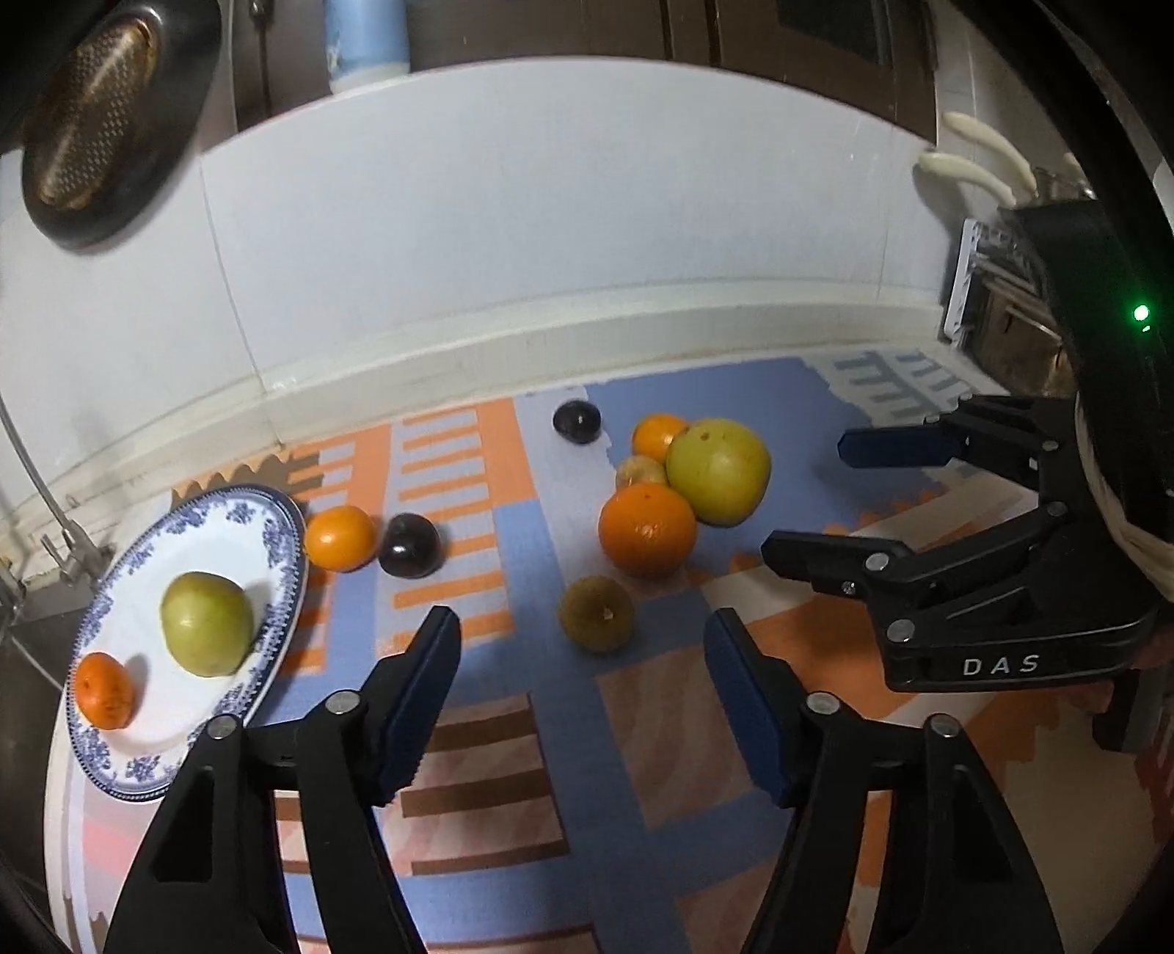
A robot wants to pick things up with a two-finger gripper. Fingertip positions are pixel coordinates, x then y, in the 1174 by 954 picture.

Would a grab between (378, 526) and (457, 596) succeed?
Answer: No

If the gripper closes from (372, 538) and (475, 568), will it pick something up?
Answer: No

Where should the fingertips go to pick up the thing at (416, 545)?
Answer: [[364, 584], [463, 535]]

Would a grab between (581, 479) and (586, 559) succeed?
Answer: No

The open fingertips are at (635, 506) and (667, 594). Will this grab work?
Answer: Yes

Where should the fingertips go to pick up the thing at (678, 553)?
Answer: [[566, 561], [715, 525]]

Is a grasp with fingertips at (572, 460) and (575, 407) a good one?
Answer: Yes

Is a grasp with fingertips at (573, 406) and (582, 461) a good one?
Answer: Yes

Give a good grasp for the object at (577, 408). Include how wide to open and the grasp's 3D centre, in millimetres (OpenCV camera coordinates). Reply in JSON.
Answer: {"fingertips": [[533, 432], [623, 432]], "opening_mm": 54, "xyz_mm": [-3, -39, 265]}

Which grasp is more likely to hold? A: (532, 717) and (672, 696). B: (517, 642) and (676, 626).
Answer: B

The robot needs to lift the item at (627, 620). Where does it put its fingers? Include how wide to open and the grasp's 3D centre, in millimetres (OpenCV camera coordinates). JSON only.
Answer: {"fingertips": [[533, 630], [659, 619]], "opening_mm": 48, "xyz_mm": [6, 48, 166]}

